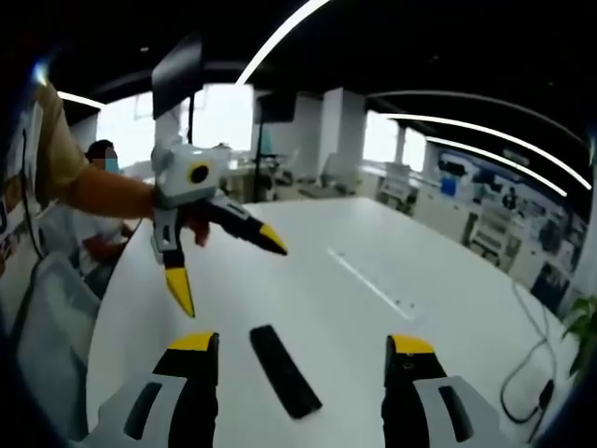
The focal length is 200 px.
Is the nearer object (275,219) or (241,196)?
(275,219)

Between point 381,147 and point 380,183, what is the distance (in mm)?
1970

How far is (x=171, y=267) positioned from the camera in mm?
156

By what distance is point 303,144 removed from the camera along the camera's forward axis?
12.939ft

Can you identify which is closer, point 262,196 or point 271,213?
point 271,213

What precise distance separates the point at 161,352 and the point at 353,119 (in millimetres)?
4424

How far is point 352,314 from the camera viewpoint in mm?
328

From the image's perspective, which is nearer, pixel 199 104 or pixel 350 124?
pixel 199 104

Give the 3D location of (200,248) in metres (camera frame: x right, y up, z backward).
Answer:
(-0.263, -0.025, -0.473)

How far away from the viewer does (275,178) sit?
2343 millimetres

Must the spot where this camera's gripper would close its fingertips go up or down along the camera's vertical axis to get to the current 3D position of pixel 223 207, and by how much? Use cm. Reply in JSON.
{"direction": "up", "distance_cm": 9.6}

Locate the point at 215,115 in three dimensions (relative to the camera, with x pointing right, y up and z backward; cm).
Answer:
(-163.4, 238.4, -299.3)

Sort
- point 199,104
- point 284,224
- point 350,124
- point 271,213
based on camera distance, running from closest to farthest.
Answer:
point 284,224, point 271,213, point 199,104, point 350,124

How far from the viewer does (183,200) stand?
19.7cm

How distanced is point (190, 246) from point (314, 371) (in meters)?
0.432

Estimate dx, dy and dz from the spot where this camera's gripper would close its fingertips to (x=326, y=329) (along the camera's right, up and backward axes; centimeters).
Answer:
(3.2, -9.2, -16.6)

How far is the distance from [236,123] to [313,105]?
1.737 metres

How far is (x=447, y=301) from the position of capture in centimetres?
35.6

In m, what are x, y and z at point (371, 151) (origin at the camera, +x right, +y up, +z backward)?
(1.669, 2.037, -4.057)

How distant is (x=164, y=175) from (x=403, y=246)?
65.0 centimetres

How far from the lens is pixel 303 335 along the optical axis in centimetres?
28.1

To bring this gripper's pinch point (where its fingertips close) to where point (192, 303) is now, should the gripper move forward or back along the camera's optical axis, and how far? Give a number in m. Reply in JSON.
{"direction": "forward", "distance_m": 0.023}

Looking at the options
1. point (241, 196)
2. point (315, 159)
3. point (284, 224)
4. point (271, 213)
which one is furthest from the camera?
point (315, 159)

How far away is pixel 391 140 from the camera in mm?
4114

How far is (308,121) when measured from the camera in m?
3.769

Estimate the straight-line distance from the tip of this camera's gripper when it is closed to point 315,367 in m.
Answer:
0.160

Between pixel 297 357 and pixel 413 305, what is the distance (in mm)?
263
